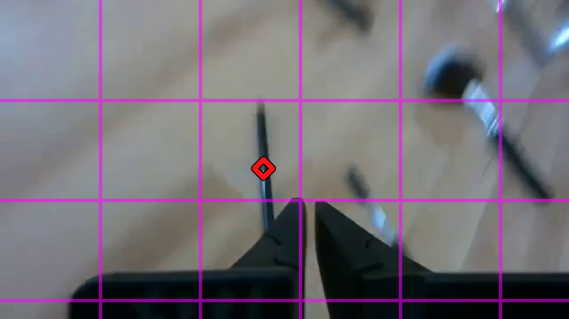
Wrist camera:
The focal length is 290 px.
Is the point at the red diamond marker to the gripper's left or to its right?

left

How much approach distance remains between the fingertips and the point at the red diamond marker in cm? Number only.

6.9

